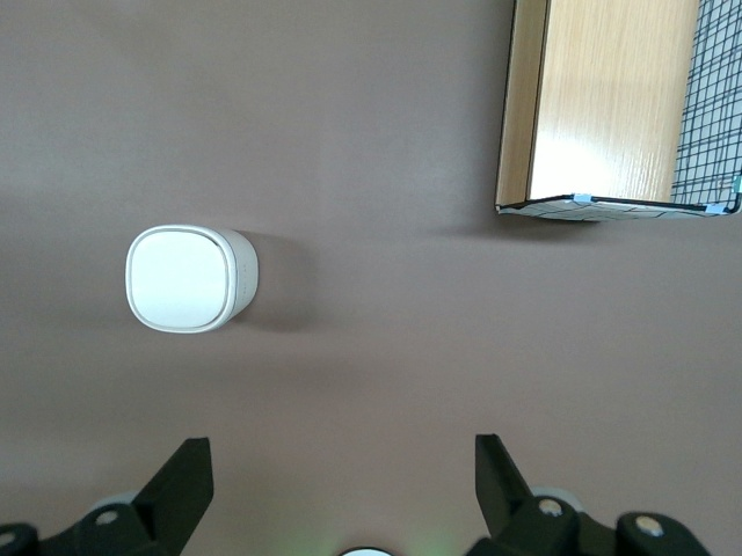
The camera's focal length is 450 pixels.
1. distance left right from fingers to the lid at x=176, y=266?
From here, 22.7 centimeters left.
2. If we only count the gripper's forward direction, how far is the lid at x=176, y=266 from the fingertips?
Still 37.3 centimeters.
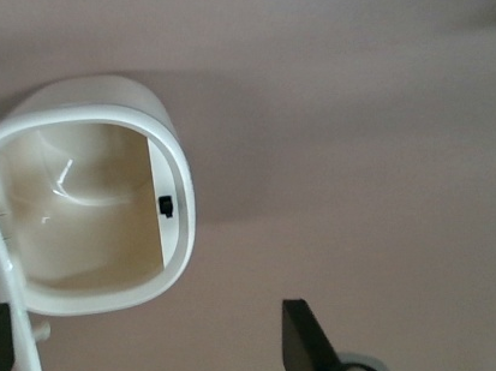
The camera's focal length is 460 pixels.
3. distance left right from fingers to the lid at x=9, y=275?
From here, 9.0 centimeters left.
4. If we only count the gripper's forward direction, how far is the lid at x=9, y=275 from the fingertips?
Still 10.7 centimeters.
